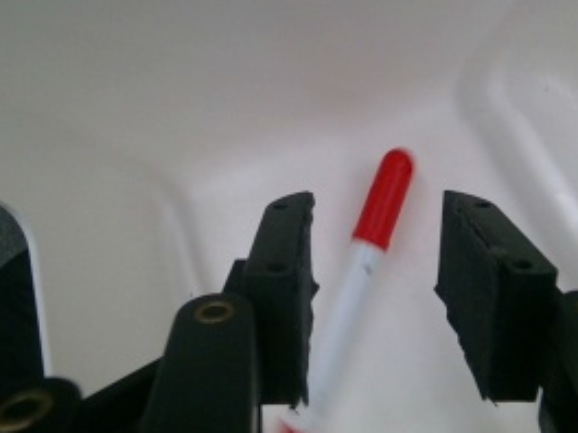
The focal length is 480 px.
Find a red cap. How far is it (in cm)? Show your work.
Position in the image: (397, 169)
Opposite edges: (370, 241), (404, 151)
Size in the image = √((404 - 370)² + (241 - 151)²) = 96 px
Real size ≈ 4.7 cm
Distance = focal length × real size / size in the image = 480 × 4.7 / 96 = 23.5 cm
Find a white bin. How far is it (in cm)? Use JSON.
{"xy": [134, 82], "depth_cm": 17.4}
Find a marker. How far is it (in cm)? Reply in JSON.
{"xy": [303, 420], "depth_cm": 20.3}
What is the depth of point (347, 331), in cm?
21.4
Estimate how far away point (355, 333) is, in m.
0.21
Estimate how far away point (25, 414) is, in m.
0.05
